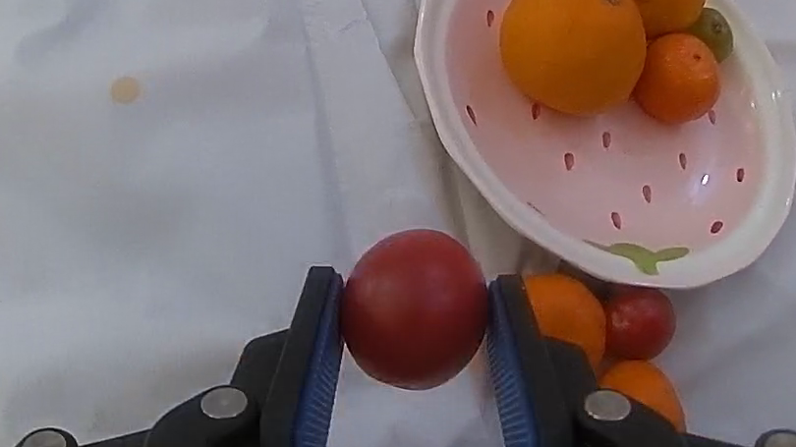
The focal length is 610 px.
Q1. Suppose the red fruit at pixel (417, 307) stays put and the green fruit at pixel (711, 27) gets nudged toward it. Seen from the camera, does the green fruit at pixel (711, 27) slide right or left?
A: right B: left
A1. B

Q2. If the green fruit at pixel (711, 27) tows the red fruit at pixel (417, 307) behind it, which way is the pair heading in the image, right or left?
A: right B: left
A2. A

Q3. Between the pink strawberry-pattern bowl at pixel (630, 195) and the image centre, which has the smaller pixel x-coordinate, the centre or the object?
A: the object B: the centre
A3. B

